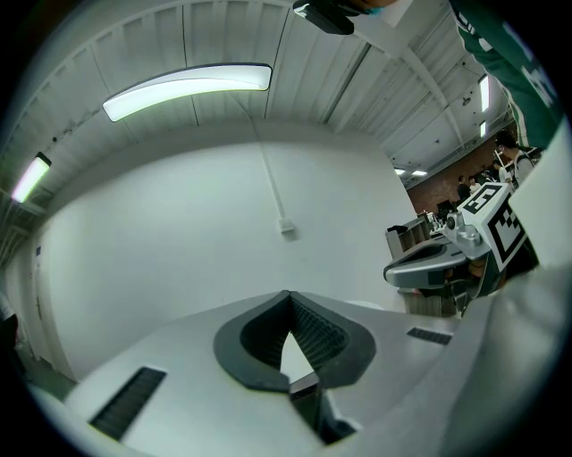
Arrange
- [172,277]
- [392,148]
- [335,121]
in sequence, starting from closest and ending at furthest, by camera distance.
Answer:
[172,277]
[335,121]
[392,148]

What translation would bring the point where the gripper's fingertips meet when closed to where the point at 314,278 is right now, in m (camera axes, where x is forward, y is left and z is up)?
(0.608, -0.147, -0.228)

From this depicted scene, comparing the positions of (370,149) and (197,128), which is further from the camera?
(370,149)

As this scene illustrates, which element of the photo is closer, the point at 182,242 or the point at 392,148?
the point at 182,242

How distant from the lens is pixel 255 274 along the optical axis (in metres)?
0.65

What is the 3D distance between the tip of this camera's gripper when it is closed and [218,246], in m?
0.64

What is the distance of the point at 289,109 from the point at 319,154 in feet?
1.68

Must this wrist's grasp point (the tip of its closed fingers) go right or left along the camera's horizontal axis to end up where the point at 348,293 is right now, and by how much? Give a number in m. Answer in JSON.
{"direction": "right", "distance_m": 0.371}

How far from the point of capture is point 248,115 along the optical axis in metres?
0.91

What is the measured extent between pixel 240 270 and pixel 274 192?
484 millimetres

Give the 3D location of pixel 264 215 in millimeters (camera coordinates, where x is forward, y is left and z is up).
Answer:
(747, 125, 69)

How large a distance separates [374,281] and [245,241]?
2.925 ft

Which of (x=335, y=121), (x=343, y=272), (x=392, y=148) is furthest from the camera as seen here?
(x=392, y=148)

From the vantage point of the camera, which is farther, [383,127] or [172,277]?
[383,127]

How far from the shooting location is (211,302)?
0.56 meters

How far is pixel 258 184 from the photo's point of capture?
792mm

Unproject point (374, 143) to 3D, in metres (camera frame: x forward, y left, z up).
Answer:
(1.299, -1.069, 1.024)

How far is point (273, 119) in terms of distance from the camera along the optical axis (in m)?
1.00

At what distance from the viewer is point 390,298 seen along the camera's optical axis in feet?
2.63

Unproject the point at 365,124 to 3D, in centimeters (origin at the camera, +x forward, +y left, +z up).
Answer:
(119.8, -92.0, 119.9)

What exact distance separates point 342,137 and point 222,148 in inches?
44.11

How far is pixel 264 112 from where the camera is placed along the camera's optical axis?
3.052ft

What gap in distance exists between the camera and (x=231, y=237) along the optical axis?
0.67 m

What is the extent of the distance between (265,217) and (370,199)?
0.85 m

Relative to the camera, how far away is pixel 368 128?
1.27m

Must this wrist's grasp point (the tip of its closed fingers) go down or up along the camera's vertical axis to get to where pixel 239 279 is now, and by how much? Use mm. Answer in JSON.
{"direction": "down", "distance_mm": 206}

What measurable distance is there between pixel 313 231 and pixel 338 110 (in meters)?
1.21
